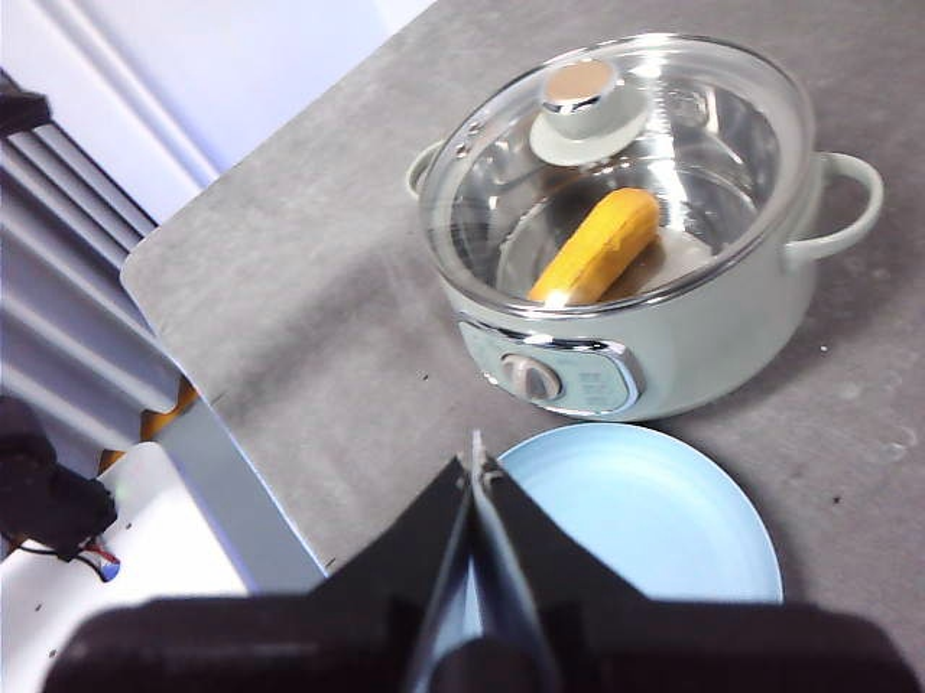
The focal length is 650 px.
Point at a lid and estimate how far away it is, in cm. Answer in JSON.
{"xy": [688, 119], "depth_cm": 45.3}
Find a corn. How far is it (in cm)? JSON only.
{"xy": [622, 224], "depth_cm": 43.8}
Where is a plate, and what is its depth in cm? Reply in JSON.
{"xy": [630, 491], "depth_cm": 41.4}
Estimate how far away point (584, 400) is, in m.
0.399
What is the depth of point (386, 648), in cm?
5.3
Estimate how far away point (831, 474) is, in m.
0.386
